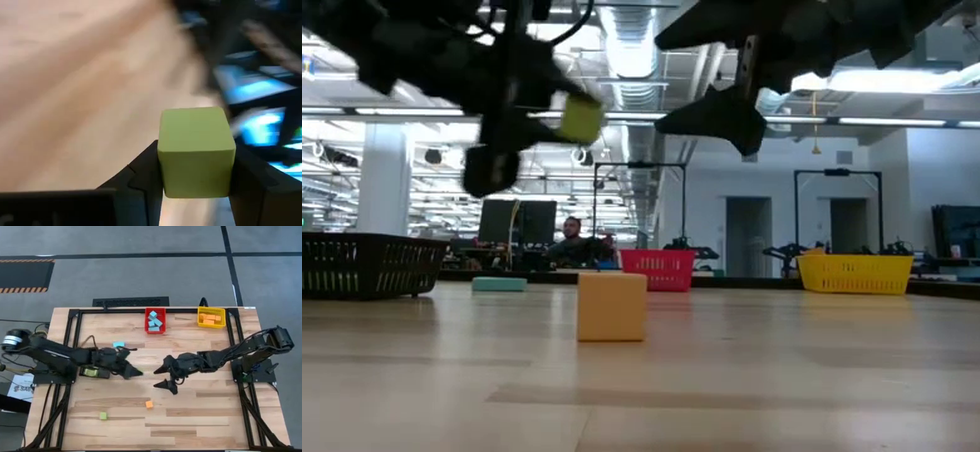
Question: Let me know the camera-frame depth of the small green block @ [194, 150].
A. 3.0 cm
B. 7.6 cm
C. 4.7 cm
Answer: B

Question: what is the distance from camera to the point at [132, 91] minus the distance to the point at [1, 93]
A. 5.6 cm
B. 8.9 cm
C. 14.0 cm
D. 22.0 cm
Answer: C

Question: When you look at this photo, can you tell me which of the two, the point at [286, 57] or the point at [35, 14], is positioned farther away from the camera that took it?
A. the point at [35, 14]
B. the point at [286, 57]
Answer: A

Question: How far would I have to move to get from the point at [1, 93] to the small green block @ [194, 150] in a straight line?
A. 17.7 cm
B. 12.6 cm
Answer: A

